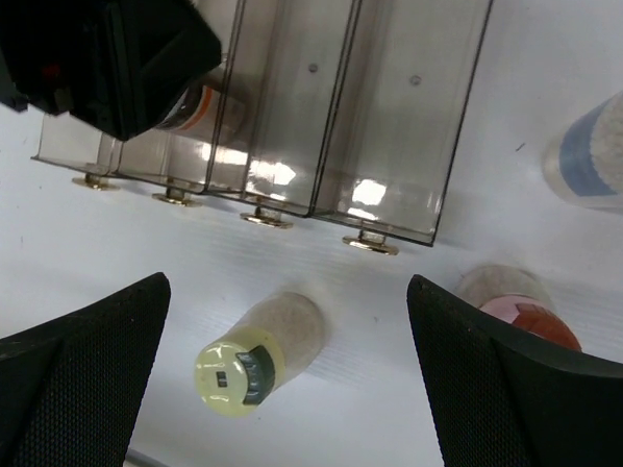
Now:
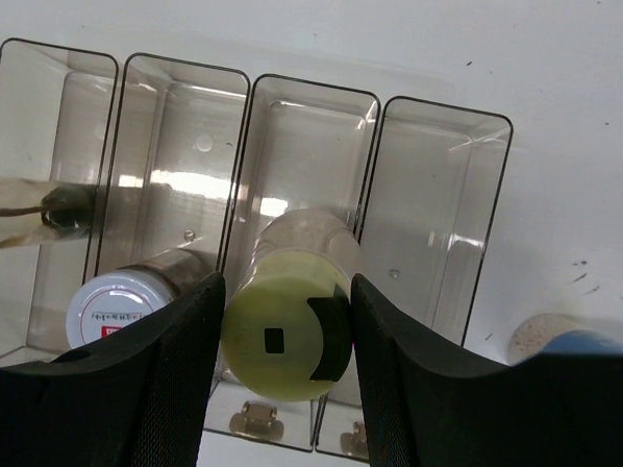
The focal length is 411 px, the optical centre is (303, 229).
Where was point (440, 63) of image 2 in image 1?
out of view
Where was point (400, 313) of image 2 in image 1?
on the gripper
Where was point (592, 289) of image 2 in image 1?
out of view
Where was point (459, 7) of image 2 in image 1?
out of view
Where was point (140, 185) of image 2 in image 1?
hidden
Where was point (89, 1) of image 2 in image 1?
out of view
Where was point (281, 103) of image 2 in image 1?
out of view
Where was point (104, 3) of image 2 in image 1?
out of view
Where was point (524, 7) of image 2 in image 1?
out of view
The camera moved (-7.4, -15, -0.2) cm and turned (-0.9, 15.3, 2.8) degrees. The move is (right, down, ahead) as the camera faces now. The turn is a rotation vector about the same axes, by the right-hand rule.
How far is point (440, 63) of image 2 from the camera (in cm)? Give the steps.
Match in image 1: out of view, so can't triangulate
Estimated depth ≈ 29.9 cm
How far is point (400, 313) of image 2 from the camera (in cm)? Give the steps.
Match in image 1: it moves with the camera, so can't triangulate
Estimated depth ≈ 10.4 cm
